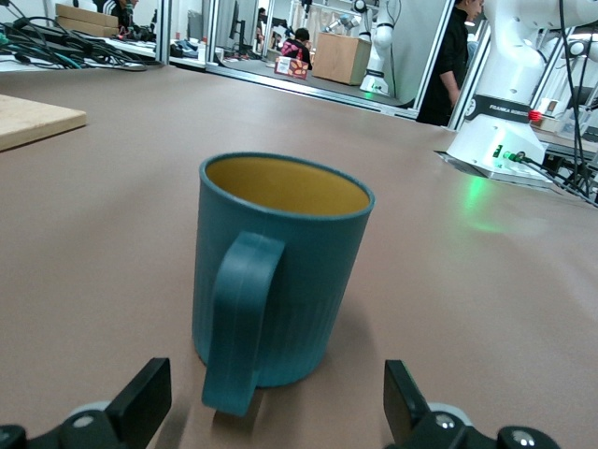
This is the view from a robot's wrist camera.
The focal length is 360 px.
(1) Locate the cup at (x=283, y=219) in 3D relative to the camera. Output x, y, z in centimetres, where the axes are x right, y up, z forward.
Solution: -0.7, 0.3, 13.0
